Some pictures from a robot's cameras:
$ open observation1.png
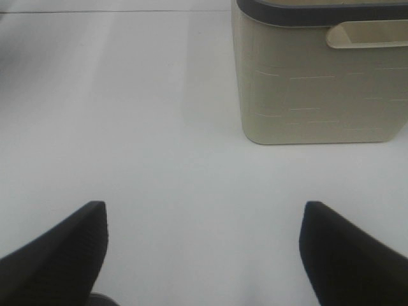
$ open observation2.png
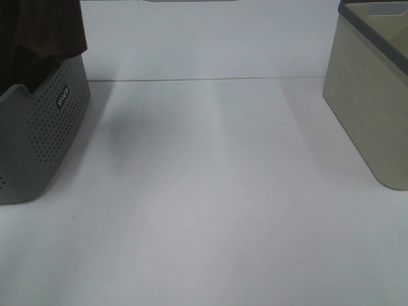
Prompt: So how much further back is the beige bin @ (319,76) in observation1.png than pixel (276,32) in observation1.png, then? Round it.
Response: 0.04m

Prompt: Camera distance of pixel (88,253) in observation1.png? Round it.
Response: 0.10m

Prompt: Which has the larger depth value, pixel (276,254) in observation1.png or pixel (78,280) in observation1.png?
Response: pixel (276,254) in observation1.png

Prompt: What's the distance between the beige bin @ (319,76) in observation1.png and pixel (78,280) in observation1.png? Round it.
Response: 0.28m

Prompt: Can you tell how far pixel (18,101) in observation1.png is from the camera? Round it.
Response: 0.46m

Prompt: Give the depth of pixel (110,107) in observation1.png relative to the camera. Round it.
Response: 0.46m

